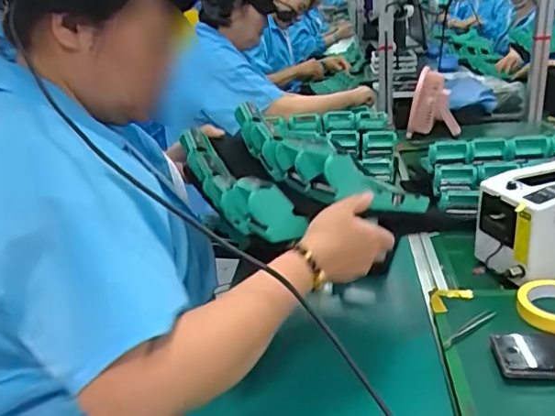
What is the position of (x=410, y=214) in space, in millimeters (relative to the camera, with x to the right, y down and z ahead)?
(172, 9, 686)

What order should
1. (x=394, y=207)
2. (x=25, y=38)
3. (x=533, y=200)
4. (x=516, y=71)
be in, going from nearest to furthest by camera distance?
(x=25, y=38)
(x=394, y=207)
(x=533, y=200)
(x=516, y=71)

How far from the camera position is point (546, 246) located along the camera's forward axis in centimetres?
77.1

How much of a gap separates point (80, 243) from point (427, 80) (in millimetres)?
1280

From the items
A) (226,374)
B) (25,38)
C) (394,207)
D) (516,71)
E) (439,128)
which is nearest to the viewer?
(226,374)

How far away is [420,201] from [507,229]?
21.8cm

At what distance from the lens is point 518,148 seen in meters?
1.087

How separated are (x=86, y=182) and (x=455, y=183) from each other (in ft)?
2.478

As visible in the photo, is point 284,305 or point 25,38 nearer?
point 284,305

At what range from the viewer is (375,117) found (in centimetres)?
148.0

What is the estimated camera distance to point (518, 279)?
2.598ft

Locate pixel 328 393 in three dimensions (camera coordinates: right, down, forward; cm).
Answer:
(5.9, 21.2, 61.0)

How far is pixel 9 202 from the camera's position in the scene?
21.12 inches

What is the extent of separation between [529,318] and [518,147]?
50.2 centimetres

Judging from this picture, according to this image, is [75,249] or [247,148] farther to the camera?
[247,148]

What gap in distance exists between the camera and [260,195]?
1.978 ft

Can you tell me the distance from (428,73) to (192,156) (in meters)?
1.041

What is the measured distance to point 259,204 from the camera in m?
0.609

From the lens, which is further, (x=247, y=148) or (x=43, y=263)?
(x=247, y=148)

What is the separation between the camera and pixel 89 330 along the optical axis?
0.508m

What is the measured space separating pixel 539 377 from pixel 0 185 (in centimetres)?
60.8

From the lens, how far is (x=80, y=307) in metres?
0.508

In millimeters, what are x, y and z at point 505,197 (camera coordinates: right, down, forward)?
(351, -16, 810)
